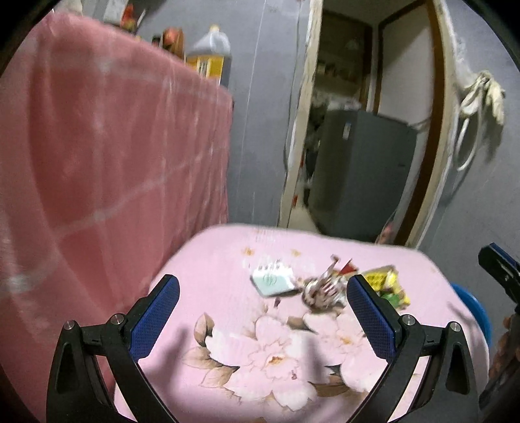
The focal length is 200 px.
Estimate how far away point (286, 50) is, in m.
0.468
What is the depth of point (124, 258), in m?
0.151
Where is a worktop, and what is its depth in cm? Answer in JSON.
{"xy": [227, 260], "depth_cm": 23.4}
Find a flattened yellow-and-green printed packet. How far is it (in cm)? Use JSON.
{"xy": [388, 283], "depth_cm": 17.5}
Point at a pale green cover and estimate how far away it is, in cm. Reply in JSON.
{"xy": [273, 280], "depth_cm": 20.0}
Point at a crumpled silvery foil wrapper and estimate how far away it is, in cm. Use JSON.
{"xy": [320, 290], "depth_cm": 17.4}
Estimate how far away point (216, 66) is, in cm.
43.1
